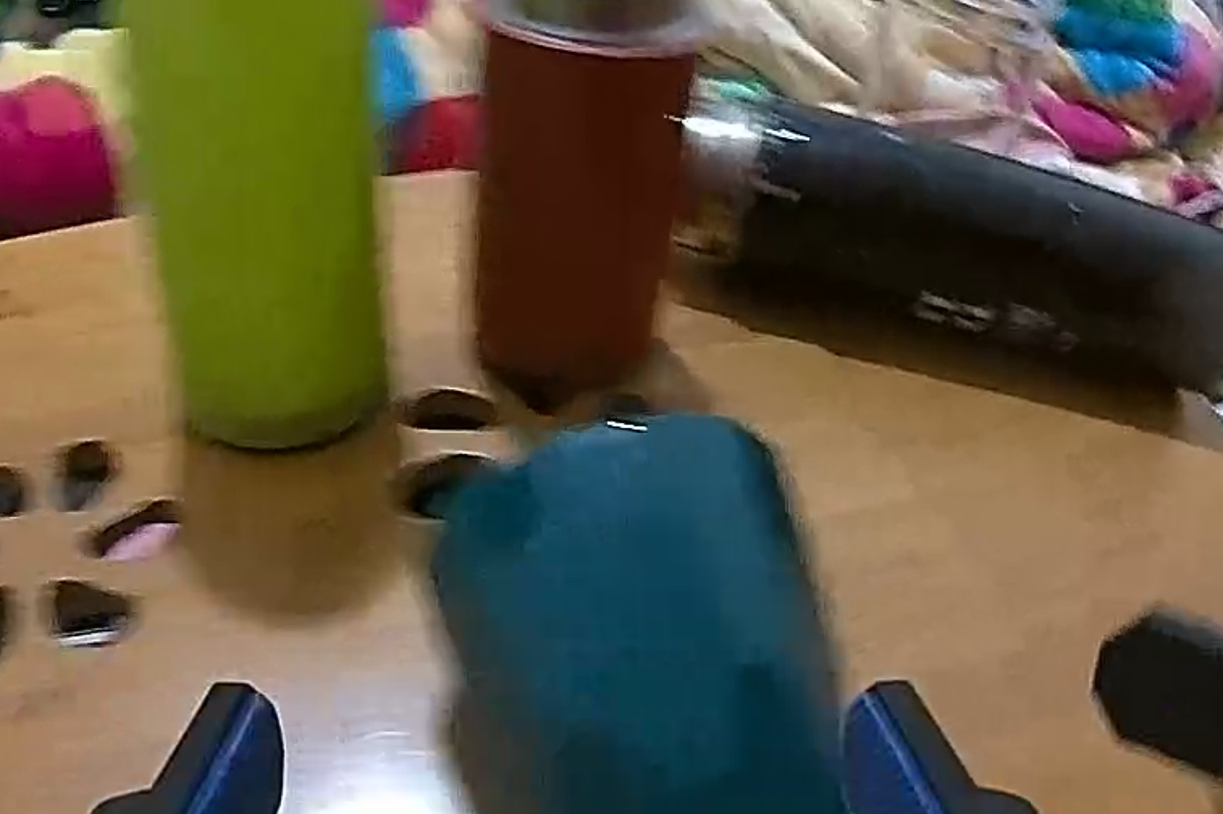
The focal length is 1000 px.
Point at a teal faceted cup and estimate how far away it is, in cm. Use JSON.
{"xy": [648, 675], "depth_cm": 14.4}
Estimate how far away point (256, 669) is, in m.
0.211
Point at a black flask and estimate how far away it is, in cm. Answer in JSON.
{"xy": [971, 273], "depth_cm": 29.2}
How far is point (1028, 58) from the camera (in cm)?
31.0
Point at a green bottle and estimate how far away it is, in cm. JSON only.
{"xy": [259, 112], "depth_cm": 19.3}
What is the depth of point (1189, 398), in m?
0.321
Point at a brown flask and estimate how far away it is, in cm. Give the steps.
Location: (582, 176)
Opposite edges: (477, 159), (687, 168)
Size in pixels = sqrt((687 - 477)**2 + (168 - 159)**2) = 210 px
True size ~ 5.3 cm
Depth = focal length * true size / size in pixels = 1000 * 5.3 / 210 = 25.2 cm
